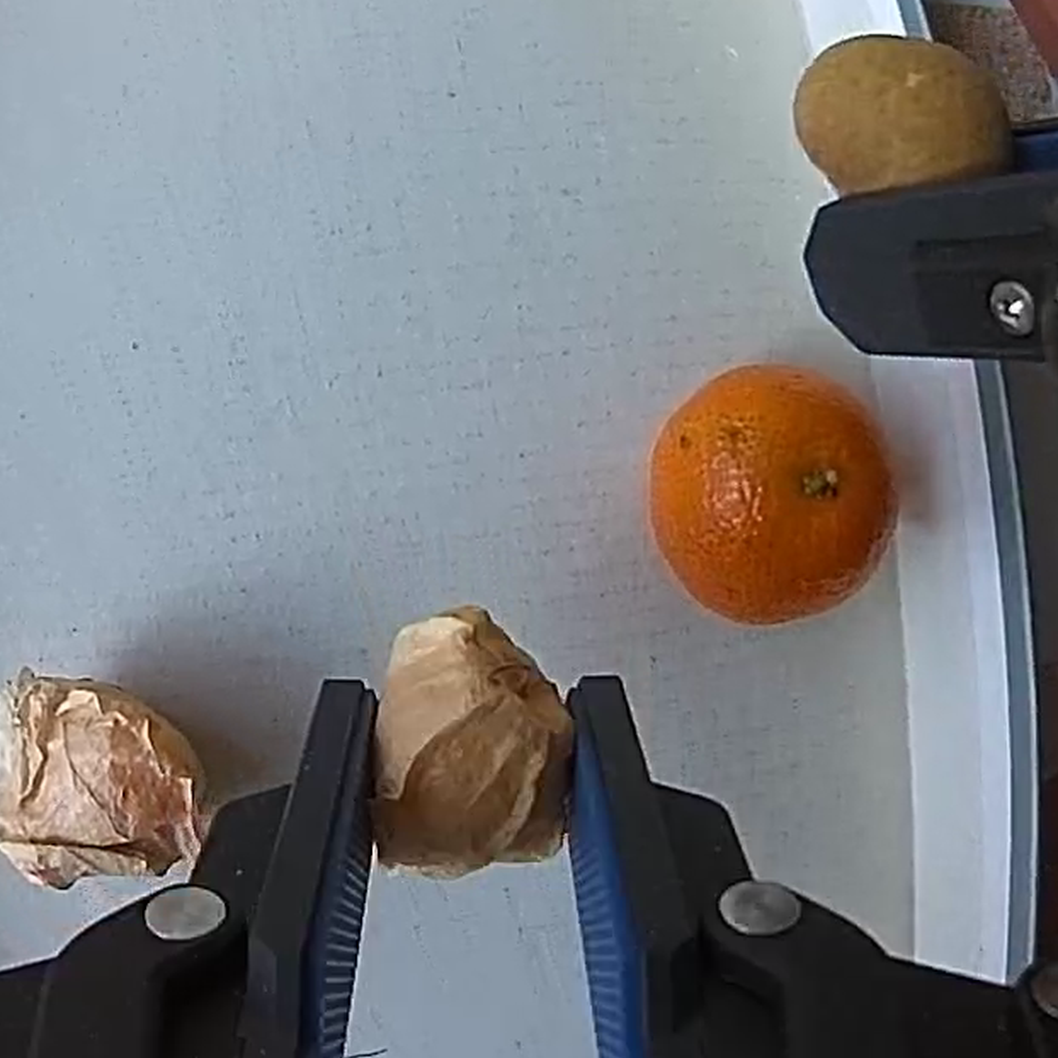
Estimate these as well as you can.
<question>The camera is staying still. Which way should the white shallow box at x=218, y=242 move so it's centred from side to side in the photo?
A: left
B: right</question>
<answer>B</answer>
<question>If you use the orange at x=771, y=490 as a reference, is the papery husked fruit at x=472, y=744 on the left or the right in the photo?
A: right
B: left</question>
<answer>B</answer>
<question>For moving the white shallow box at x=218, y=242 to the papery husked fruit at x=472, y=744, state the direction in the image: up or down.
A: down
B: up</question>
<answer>A</answer>
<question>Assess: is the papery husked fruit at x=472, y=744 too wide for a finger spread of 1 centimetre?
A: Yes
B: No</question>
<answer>A</answer>
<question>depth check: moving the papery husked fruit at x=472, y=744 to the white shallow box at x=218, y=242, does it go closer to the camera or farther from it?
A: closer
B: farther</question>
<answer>B</answer>
